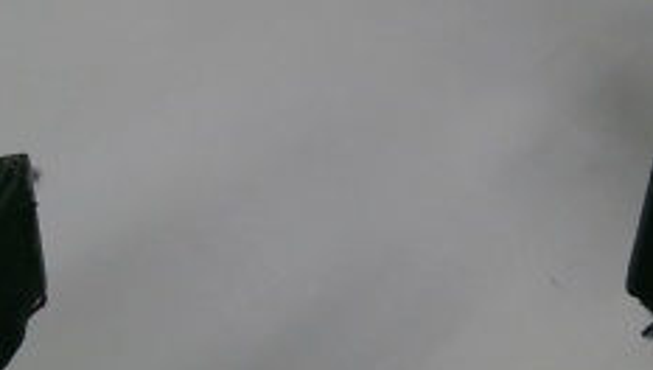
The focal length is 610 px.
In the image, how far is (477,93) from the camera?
324 mm

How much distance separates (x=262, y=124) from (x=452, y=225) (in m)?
0.094

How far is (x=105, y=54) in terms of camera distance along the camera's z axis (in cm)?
26.9

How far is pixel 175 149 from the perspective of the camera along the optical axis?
9.81 inches

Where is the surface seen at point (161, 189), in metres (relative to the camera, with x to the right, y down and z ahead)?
(-0.065, 0.002, 0.237)

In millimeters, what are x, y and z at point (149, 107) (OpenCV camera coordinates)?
(-76, -33, 258)

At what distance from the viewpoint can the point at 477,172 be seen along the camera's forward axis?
290mm

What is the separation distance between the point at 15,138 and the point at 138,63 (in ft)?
0.215

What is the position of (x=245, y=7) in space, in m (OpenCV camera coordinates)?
(-0.043, -0.093, 0.313)

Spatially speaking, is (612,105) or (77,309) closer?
(77,309)

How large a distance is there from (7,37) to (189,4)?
8.8 centimetres

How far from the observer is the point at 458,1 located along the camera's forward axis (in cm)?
36.9

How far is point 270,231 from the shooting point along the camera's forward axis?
23.9cm

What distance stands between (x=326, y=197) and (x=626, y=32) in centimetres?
26.3

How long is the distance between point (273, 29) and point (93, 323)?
174 mm

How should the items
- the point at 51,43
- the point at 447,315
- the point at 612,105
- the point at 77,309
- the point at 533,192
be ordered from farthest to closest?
the point at 612,105 → the point at 533,192 → the point at 51,43 → the point at 447,315 → the point at 77,309

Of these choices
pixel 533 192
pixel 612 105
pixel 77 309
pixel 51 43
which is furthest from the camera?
pixel 612 105

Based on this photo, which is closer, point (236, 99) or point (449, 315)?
point (449, 315)

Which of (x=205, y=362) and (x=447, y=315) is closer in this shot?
(x=205, y=362)

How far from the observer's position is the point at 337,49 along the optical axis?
0.315 m

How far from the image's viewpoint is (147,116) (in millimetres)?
255

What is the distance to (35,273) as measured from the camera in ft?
0.281
